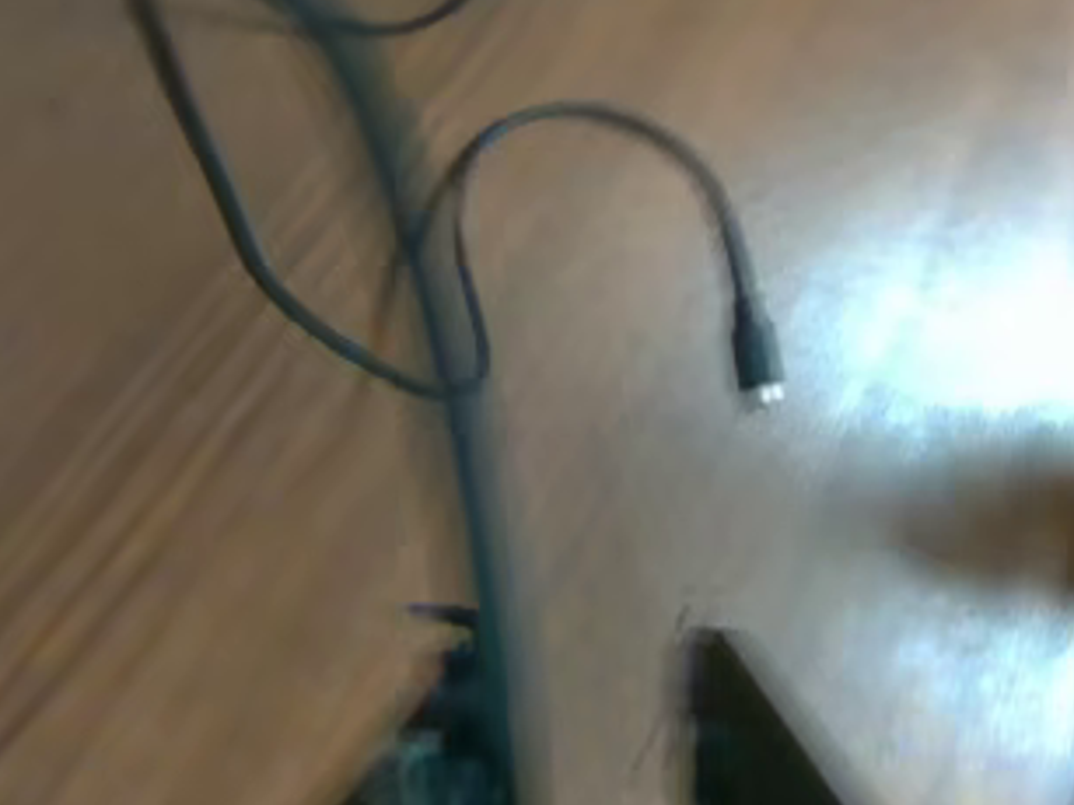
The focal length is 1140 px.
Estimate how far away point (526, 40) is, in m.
0.437
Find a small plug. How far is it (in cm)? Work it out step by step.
Position in the image: (753, 348)
Edges: (748, 298), (764, 408)
Size in the image = sqrt((764 - 748)**2 + (408 - 298)**2) = 111 px
True size ~ 4.2 cm
Depth = focal length * true size / size in the image = 1140 * 4.2 / 111 = 43.1 cm
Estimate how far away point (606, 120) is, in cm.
43.4
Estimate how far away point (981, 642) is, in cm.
39.9
